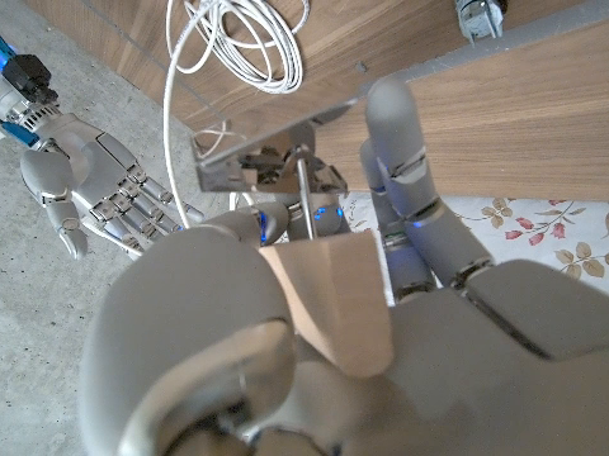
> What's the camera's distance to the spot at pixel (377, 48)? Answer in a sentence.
It's about 12.8 inches away.
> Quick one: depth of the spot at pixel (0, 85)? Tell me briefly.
Roughly 10.9 inches.
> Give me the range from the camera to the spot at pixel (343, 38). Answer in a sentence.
The depth is 13.1 inches.
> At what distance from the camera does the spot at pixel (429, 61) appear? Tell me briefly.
Maybe 12.2 inches.
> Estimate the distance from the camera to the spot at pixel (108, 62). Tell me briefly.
Maybe 26.7 inches.
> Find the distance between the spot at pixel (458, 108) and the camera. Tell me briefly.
13.7 inches or so.
